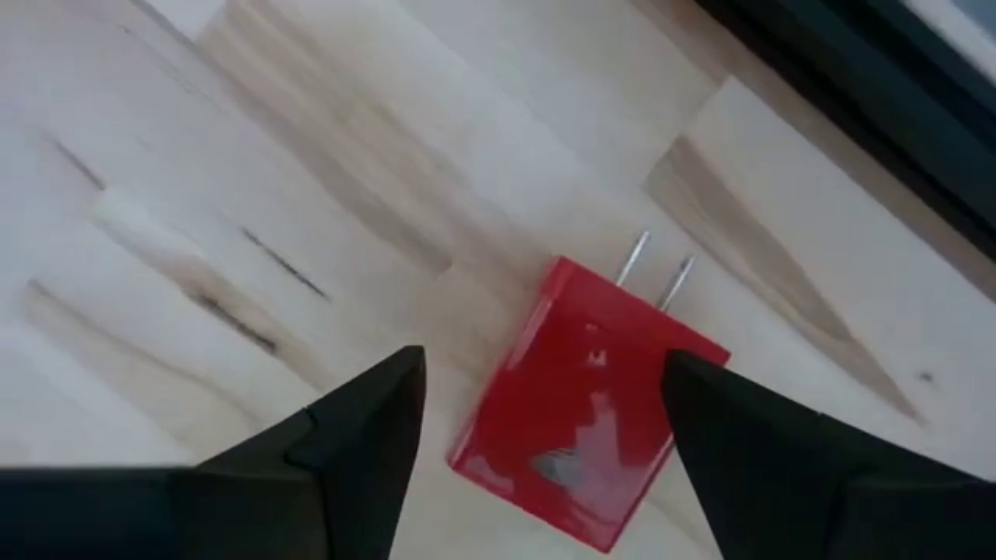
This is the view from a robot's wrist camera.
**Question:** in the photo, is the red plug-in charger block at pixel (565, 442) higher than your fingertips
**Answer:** No.

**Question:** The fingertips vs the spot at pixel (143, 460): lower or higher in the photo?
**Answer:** In the photo, the fingertips appear higher than the spot at pixel (143, 460).

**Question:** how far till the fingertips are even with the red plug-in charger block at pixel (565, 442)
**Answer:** About 0.009 metres along the axis.

